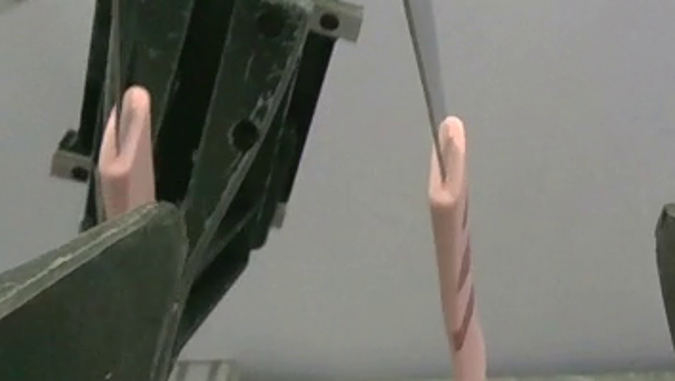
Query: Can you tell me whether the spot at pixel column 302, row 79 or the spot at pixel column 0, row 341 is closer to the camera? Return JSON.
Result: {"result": "spot at pixel column 0, row 341"}
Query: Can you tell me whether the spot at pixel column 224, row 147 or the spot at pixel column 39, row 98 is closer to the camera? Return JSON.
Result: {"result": "spot at pixel column 224, row 147"}
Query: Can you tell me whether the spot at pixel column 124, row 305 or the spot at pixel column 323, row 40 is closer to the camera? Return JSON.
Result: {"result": "spot at pixel column 124, row 305"}
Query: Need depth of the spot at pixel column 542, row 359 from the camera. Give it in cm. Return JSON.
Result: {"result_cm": 85.0}
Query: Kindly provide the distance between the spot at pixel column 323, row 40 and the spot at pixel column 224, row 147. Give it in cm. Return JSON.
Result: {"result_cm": 5.5}
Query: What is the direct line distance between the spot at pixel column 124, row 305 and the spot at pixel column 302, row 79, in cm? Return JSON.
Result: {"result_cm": 17.1}
